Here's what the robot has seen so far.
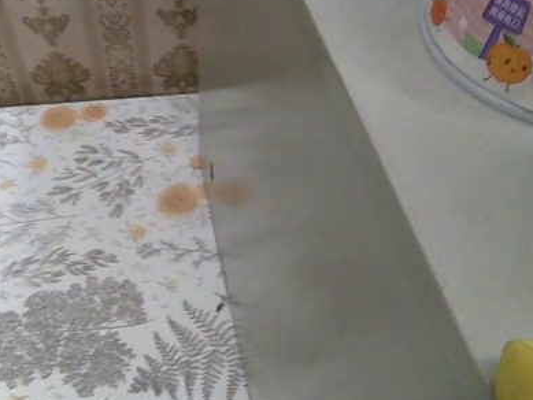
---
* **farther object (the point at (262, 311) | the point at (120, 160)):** the point at (120, 160)
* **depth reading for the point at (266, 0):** 208mm
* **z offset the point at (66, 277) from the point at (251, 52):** 231mm
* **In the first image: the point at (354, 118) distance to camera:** 142mm
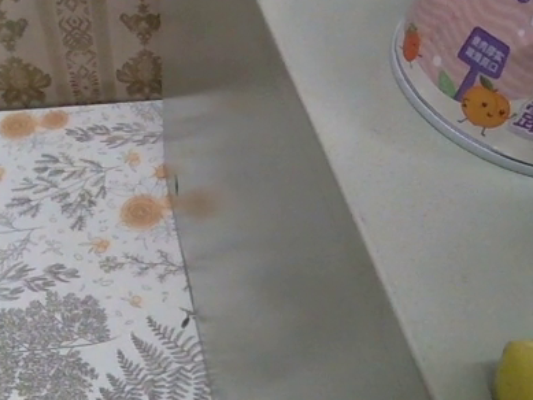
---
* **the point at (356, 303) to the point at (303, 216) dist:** 34mm
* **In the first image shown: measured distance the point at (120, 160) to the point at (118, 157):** 6mm
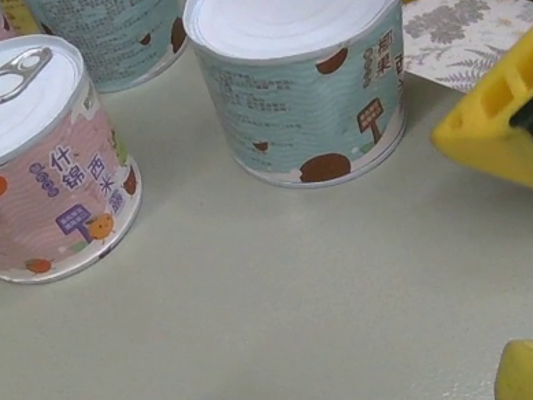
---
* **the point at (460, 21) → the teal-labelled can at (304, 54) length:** 740mm
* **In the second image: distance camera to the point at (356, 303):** 126mm
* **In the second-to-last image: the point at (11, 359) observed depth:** 424mm
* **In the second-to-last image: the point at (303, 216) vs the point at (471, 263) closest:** the point at (471, 263)
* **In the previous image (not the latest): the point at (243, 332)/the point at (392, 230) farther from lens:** the point at (243, 332)
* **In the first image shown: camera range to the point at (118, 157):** 566mm
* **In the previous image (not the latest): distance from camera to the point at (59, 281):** 468mm
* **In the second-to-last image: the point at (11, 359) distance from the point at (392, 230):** 405mm
